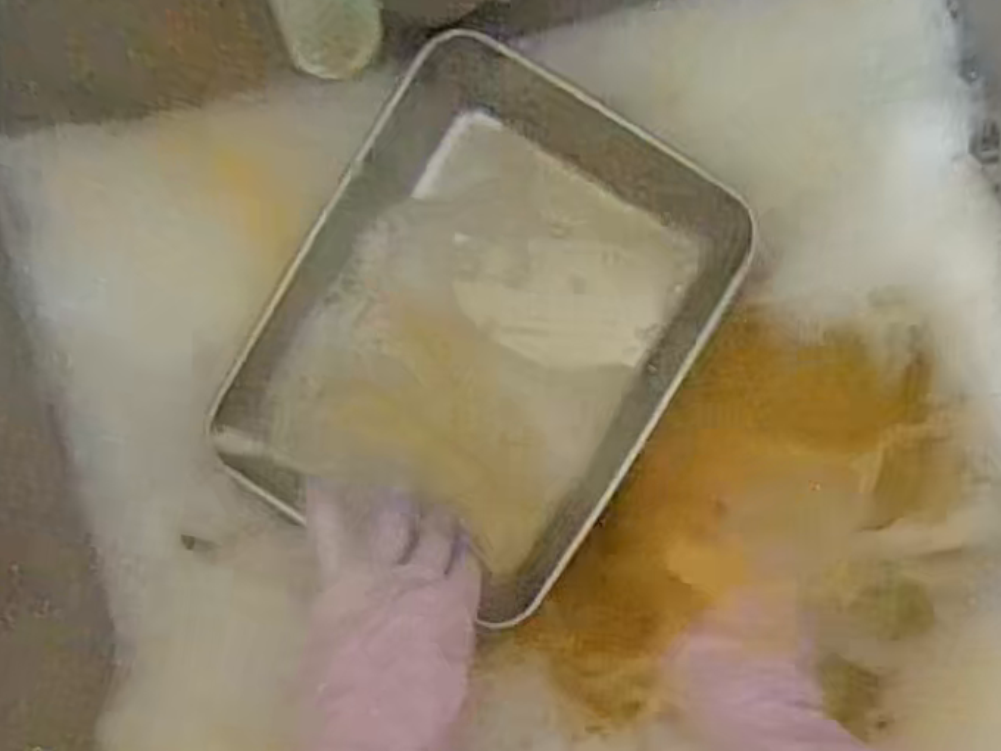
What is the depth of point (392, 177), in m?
0.490
